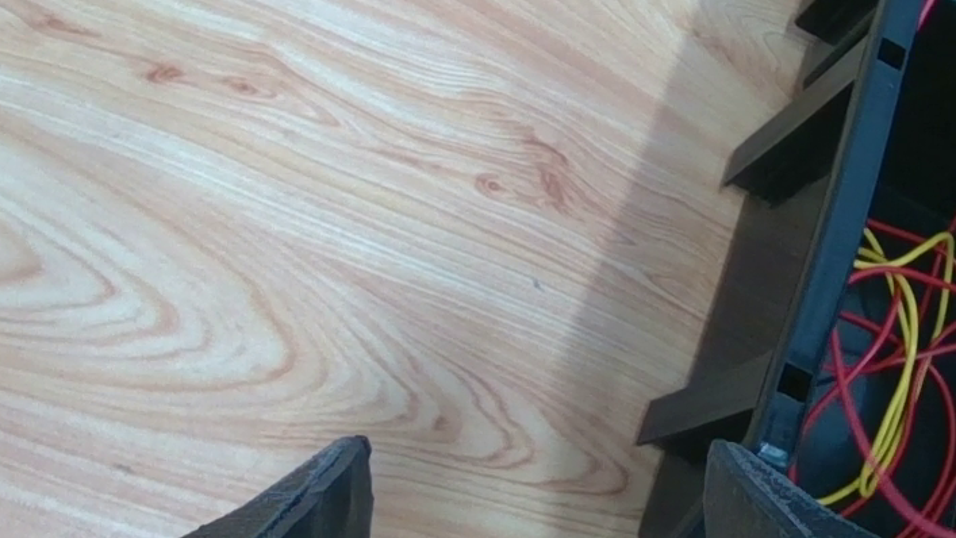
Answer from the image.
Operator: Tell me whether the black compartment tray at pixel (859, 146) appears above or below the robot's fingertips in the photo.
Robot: Above
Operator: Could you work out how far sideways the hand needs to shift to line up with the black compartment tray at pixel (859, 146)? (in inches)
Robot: Right by 2.9in
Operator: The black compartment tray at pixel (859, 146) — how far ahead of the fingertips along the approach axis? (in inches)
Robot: 3.4in
